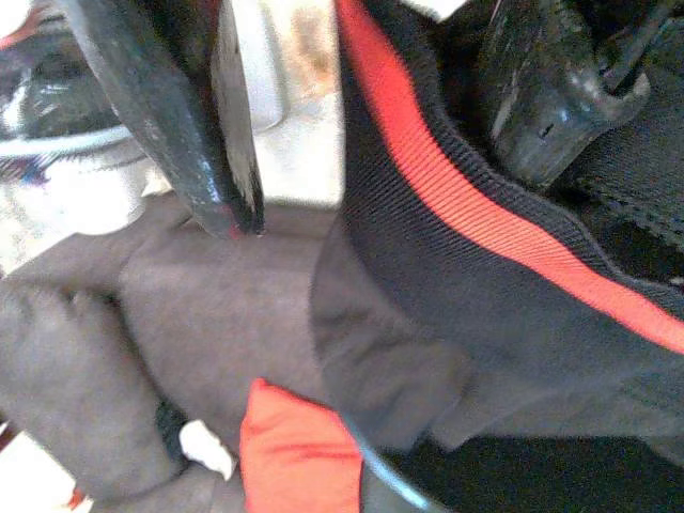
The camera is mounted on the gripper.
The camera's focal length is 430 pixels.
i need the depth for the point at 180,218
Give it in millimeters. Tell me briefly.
From where the picture was taken, the point at 180,218 is about 769mm away.
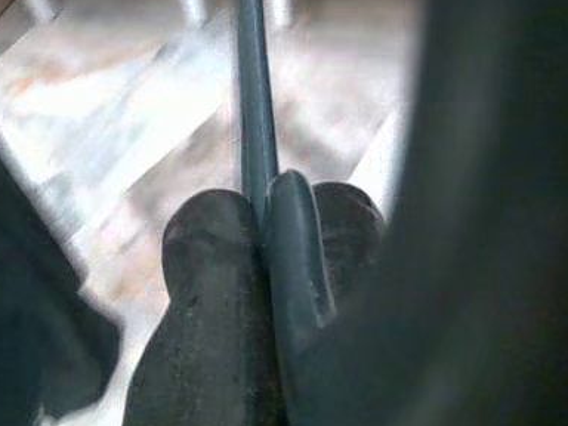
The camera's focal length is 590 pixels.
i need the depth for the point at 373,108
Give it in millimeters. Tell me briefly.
From where the picture was taken, the point at 373,108 is about 1004mm away.
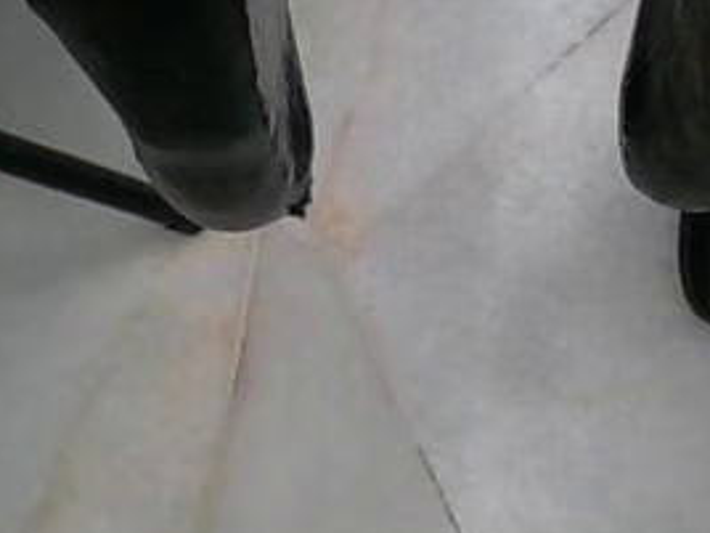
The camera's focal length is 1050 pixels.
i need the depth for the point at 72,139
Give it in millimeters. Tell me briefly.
From where the picture was taken, the point at 72,139 is about 634mm away.
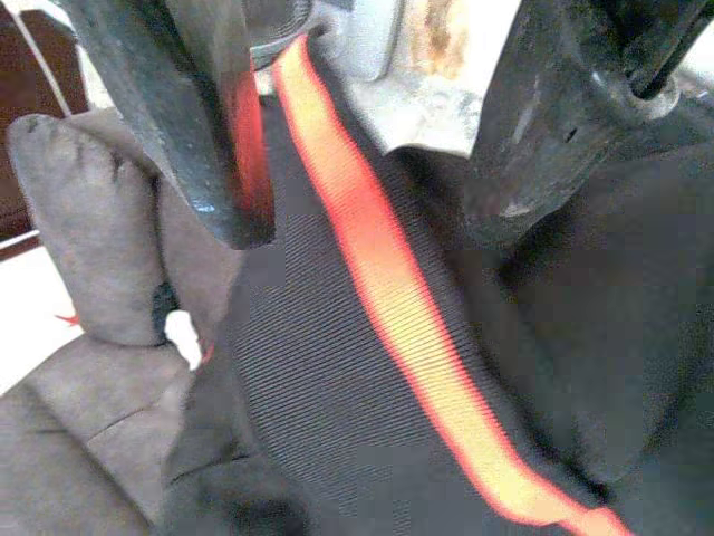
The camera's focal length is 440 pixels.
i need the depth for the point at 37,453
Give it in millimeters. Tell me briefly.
From where the picture was taken, the point at 37,453 is about 863mm away.
